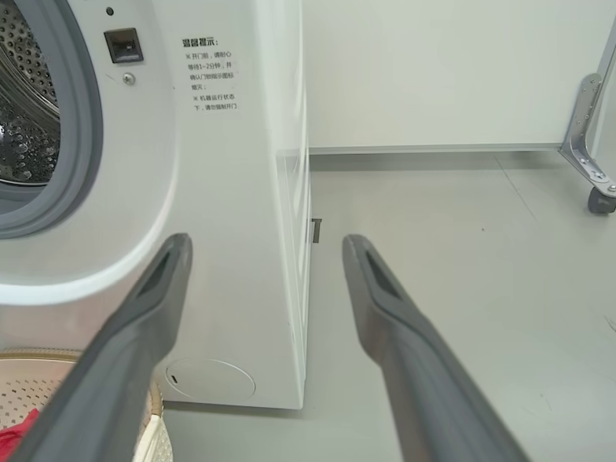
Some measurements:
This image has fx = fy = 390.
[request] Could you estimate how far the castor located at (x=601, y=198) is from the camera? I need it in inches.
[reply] 30 in
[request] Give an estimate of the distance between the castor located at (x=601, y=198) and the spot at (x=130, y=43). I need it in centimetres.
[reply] 84 cm
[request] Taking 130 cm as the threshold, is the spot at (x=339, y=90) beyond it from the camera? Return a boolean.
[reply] false
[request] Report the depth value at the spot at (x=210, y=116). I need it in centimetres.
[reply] 22 cm
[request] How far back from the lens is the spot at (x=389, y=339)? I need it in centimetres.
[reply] 8 cm
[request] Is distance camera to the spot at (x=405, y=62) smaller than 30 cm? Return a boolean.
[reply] false
